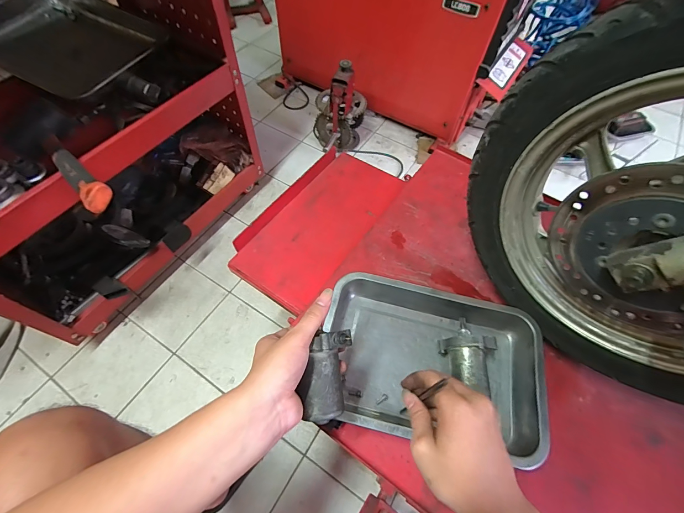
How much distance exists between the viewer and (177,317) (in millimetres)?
857

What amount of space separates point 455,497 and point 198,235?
91.6cm

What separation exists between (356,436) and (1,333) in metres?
0.920

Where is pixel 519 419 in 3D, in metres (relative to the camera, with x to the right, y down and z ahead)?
(0.245, 0.225, 0.450)

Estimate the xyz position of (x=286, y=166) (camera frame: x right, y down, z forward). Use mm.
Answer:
(-194, -316, 1139)

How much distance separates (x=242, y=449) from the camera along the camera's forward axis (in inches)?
10.46

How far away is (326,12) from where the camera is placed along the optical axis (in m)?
1.176

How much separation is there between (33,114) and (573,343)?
39.12 inches

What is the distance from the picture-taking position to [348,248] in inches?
24.02

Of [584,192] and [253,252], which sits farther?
[253,252]

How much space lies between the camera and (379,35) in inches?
48.12

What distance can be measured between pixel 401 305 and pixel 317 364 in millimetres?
225

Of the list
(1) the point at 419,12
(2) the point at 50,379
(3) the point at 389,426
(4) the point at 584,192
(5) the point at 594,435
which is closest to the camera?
(4) the point at 584,192

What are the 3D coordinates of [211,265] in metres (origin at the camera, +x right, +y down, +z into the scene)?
(-0.377, 0.025, 0.940)

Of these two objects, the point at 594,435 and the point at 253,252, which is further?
the point at 253,252

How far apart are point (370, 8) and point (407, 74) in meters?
0.259

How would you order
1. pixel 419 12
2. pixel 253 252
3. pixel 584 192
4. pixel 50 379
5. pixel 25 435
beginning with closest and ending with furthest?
pixel 25 435 → pixel 584 192 → pixel 253 252 → pixel 50 379 → pixel 419 12

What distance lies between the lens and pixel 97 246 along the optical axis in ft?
2.831

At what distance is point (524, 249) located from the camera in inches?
18.19

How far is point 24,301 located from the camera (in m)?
0.762

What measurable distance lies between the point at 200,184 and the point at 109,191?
42.2cm

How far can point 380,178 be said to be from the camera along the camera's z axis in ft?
2.247

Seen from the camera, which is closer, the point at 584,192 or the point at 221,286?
the point at 584,192
